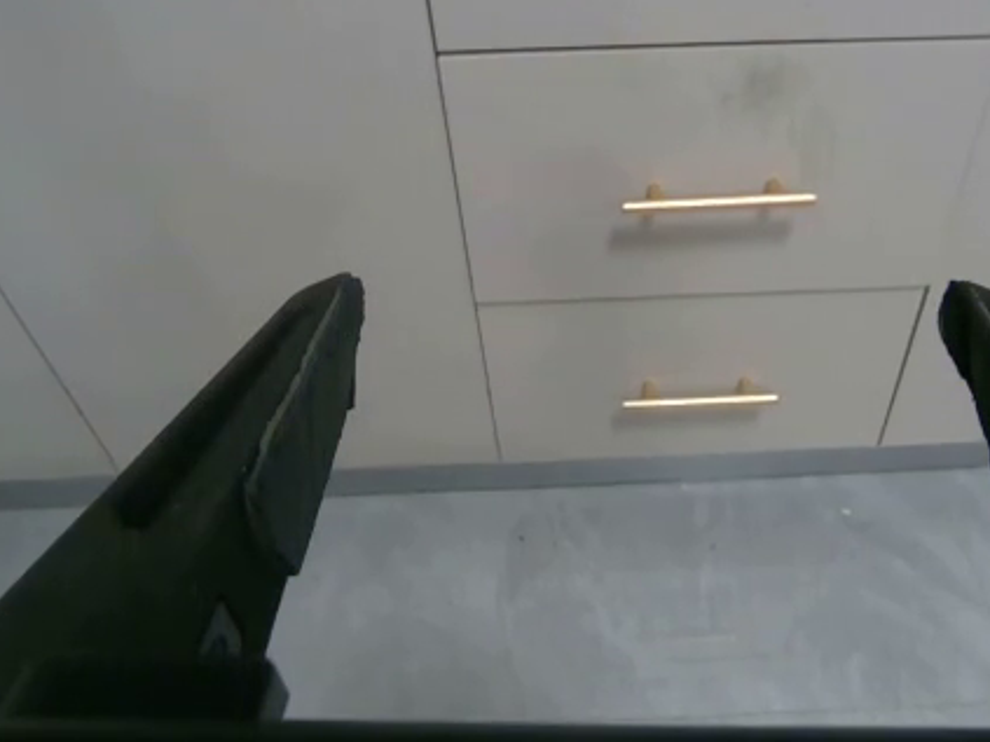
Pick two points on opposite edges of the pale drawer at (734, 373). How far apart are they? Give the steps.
Real span ≈ 41.5 cm
Opposite edges: (492, 384), (897, 367)
Apparent span = √((897 − 492)² + (384 − 367)²) = 405 px
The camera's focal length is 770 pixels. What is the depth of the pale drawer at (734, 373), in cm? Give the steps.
Distance from the camera = focal length × real span / apparent span = 770 × 41.5 / 405 = 78.9 cm
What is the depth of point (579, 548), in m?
0.824
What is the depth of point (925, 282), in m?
0.716
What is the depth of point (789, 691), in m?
0.715
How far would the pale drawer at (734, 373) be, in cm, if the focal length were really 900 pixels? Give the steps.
Distance from the camera = focal length × real span / apparent span = 900 × 41.5 / 405 = 92.2 cm
